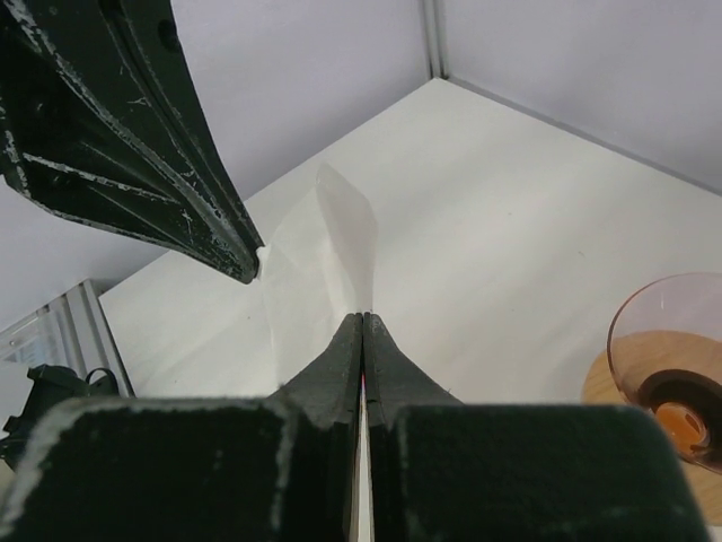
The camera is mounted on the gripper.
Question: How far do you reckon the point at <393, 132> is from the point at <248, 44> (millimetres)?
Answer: ~264 mm

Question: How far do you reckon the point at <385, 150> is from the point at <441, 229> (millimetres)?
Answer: ~208 mm

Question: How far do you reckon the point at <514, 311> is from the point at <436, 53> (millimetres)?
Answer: ~557 mm

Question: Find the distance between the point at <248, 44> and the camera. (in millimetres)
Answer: ~643 mm

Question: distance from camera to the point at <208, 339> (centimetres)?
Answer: ~57.7 cm

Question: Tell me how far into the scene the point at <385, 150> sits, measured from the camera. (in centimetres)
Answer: ~73.1 cm

